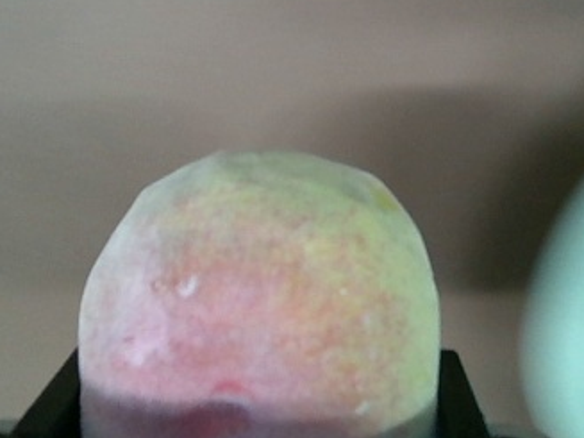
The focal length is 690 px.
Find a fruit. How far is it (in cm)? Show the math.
Location: (259, 319)
Opposite edges: (79, 352), (438, 352)
Apparent size = 438 − 79 = 359 px
Physical size ≈ 6.8 cm
Depth = focal length × physical size ÷ apparent size = 690 × 6.8 ÷ 359 = 13.1 cm
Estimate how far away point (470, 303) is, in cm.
26.8
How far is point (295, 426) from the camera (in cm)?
12.3
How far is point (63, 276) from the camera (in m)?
0.282
